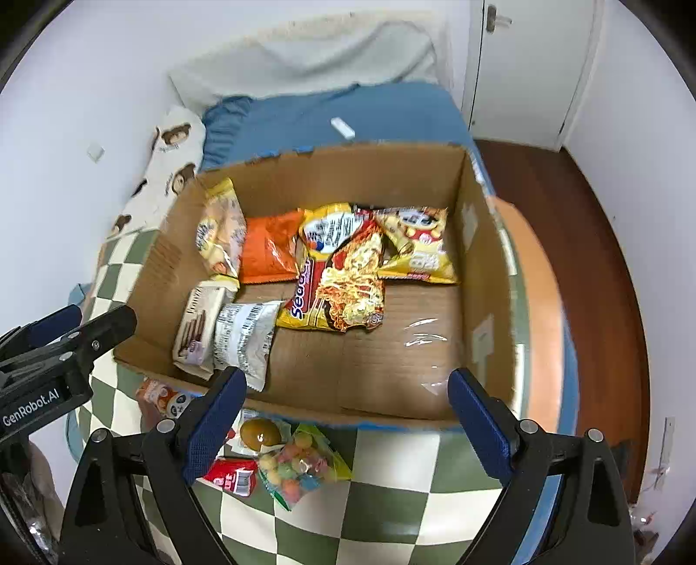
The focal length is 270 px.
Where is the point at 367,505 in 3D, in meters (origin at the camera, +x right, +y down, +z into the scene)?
(0.022, 0.202, 0.199)

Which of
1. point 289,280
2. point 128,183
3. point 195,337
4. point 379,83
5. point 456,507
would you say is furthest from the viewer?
point 379,83

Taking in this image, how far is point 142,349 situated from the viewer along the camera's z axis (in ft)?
0.73

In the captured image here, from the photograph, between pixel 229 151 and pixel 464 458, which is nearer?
pixel 464 458

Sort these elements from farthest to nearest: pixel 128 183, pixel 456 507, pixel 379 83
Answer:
pixel 379 83
pixel 128 183
pixel 456 507

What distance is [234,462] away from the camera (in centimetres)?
23.6

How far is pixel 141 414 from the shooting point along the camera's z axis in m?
0.28

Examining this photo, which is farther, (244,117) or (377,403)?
(244,117)

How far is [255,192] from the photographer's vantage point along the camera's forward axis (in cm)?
30.7

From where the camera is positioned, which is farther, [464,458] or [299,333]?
[299,333]

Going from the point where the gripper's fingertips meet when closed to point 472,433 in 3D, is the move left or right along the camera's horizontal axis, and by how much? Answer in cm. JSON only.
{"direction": "right", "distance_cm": 4.5}

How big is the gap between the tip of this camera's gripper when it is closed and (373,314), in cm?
11.4

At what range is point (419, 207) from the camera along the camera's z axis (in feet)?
0.98

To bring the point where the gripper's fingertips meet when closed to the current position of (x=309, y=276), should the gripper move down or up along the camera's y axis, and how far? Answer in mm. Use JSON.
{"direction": "up", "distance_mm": 53}

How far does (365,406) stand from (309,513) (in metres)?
0.14

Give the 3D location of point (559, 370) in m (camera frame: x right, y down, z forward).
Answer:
(0.209, 0.075, 0.193)

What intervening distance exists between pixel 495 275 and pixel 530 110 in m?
1.88

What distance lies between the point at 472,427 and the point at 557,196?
1845mm

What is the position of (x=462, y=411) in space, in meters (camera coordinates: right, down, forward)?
(0.045, 0.045, 0.089)

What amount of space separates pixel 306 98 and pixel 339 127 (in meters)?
0.37

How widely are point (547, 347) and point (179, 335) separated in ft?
1.28

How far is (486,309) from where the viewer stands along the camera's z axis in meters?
0.19

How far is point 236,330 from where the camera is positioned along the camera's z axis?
0.24 meters

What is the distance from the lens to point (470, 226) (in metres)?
0.23

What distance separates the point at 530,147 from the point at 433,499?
2.15m

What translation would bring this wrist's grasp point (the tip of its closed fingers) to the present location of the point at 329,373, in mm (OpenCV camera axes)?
(-16, 39, 120)

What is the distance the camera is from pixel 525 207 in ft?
3.98
